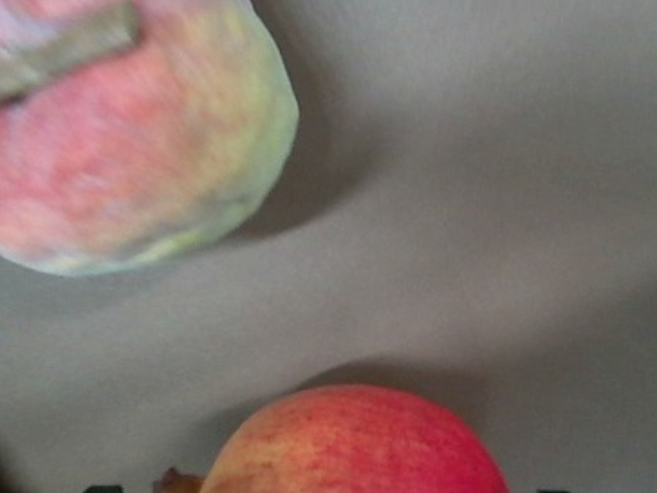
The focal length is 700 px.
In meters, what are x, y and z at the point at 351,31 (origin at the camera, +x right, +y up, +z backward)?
(0.006, 0.052, -0.170)

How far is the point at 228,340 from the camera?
0.19 meters

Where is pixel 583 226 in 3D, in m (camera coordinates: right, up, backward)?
(0.064, 0.005, -0.172)

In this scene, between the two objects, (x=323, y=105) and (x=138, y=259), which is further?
(x=323, y=105)

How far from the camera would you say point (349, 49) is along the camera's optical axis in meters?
0.17

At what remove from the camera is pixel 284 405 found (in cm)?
15.4

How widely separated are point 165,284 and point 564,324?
10.5 centimetres

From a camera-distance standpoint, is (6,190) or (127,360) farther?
(127,360)

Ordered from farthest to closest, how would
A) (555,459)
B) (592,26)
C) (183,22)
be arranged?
(555,459) → (592,26) → (183,22)

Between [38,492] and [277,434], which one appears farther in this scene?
[38,492]

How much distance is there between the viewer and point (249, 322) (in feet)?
0.62

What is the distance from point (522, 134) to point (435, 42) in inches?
1.21

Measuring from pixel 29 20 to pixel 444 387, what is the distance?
0.13 m

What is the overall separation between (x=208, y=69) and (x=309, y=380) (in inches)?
3.83

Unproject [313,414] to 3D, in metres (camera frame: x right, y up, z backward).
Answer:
(-0.003, -0.035, -0.146)

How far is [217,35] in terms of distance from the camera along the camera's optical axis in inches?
4.69

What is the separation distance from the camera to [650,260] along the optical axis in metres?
0.17

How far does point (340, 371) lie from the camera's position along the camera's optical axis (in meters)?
0.19

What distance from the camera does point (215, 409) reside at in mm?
194

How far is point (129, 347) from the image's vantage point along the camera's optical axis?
19.4 cm

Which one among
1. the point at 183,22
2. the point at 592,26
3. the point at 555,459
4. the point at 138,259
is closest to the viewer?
the point at 183,22

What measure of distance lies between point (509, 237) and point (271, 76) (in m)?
0.08

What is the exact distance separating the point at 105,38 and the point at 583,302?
12.8 cm
